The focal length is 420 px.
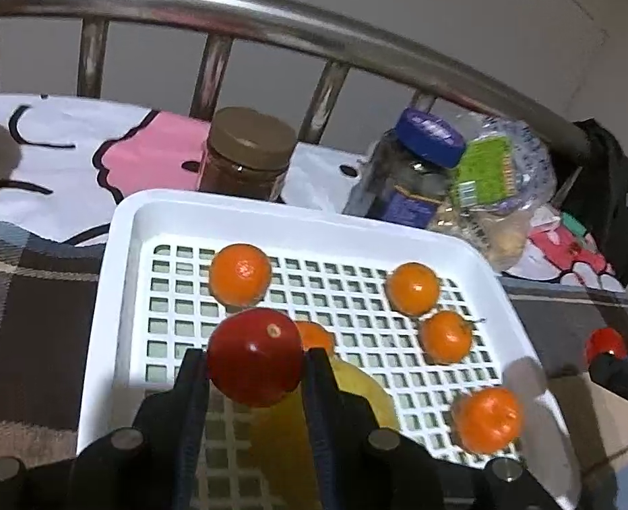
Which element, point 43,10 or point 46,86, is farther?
point 46,86

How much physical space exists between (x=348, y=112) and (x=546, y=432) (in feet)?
5.040

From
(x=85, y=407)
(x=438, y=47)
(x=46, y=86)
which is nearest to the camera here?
(x=85, y=407)

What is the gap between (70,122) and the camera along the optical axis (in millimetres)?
341

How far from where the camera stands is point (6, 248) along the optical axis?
212mm

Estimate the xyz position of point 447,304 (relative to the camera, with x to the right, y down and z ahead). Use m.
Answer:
(0.114, 0.041, 0.339)

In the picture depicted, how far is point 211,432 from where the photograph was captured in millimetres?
193

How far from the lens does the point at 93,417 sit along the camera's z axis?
0.152 m

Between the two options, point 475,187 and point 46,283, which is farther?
point 475,187

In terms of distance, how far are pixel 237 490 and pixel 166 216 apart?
18.2 centimetres

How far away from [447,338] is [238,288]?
0.148 metres

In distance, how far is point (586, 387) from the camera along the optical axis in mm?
355

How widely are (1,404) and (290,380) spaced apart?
15.9cm

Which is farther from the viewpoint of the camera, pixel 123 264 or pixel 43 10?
pixel 43 10

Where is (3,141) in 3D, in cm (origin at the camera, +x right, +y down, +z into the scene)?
(-28.0, -10.6, 29.1)

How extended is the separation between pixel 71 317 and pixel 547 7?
207.3 centimetres

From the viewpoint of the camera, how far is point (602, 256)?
2.080 ft

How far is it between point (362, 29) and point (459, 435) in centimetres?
42.8

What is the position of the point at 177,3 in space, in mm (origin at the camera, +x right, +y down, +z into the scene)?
(-132, -262, 355)

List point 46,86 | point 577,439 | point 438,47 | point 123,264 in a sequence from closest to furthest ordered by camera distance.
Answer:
point 123,264 < point 577,439 < point 46,86 < point 438,47

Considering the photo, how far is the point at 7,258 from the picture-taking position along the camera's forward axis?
0.692 ft

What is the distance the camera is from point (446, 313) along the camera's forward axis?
28.4 centimetres

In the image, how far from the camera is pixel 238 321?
0.116 m
